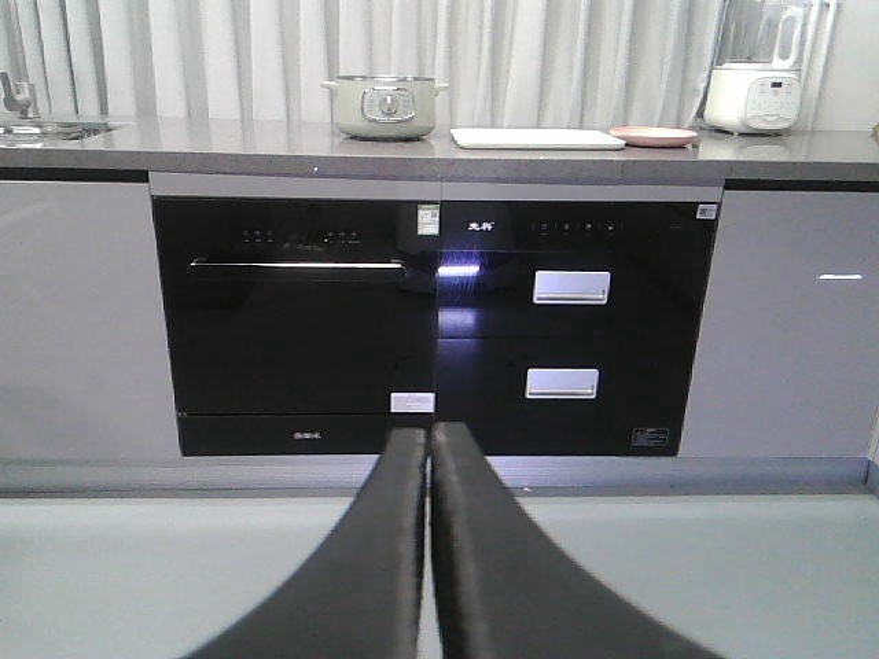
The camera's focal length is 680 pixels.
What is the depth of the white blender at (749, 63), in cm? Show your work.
Real span: about 23.0 cm
Edge pixels: (714, 59), (800, 69)
Span in pixels = sqrt((800 - 714)^2 + (69 - 59)^2) = 87 px
Depth = focal length * real span / span in pixels = 680 * 23.0 / 87 = 179.8 cm
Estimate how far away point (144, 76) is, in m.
1.943
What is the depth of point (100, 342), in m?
1.483
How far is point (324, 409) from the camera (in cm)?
157.1
